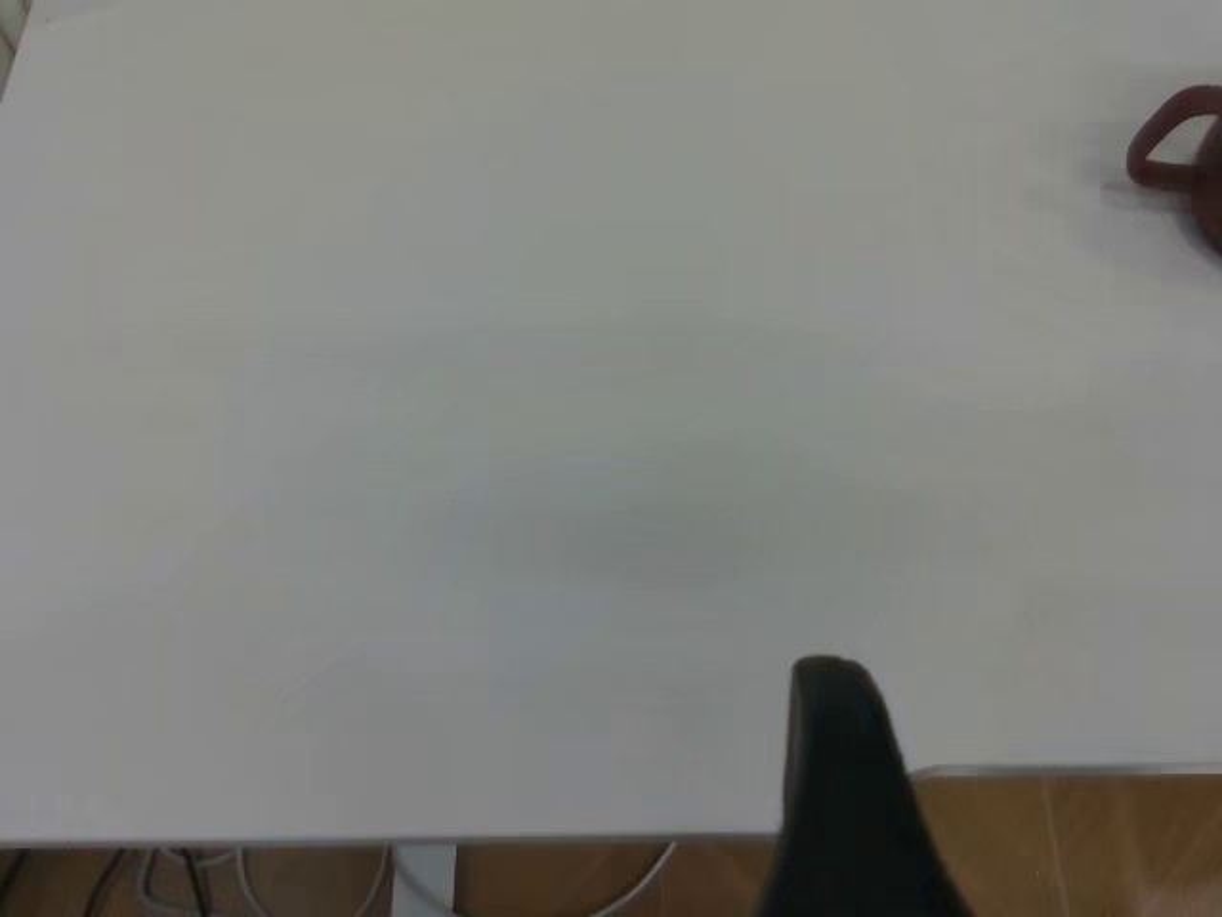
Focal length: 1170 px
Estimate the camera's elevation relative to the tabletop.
47.4 centimetres
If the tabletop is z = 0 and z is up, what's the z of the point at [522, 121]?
0.0 centimetres
